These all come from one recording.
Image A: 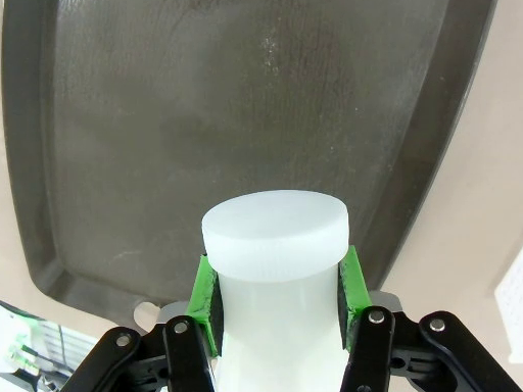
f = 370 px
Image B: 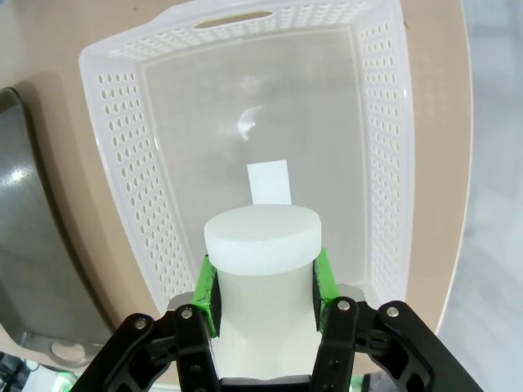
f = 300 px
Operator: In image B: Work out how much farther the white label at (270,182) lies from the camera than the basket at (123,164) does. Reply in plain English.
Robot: Close to 6.5 centimeters.
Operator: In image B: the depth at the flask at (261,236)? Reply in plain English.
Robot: 12.1 centimeters.
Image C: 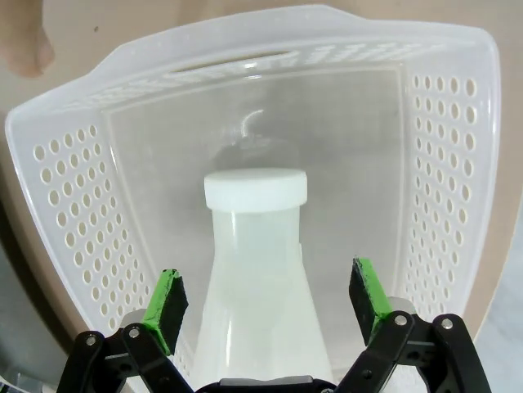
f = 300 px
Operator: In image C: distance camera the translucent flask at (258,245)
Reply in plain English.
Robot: Looks like 13.3 centimeters.
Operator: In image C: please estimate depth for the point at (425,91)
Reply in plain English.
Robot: It's roughly 13.7 centimeters from the lens.
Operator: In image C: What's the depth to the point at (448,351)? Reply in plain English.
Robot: It's 7.1 centimeters away.
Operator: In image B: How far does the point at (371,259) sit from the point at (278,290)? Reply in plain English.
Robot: Estimated: 20.3 centimeters.
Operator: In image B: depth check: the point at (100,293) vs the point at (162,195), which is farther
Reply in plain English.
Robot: Farther: the point at (100,293)
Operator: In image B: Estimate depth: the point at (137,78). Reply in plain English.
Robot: The camera is 22.6 centimeters from the point at (137,78).
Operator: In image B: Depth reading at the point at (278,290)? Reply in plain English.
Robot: 12.2 centimeters.
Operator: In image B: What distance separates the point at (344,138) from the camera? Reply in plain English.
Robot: That's 25.1 centimeters.
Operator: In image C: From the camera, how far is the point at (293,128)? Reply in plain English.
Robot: 16.9 centimeters from the camera.
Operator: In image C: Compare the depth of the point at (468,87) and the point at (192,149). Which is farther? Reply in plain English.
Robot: The point at (192,149) is further away.
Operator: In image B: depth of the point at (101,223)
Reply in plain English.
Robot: Maybe 29.1 centimeters.
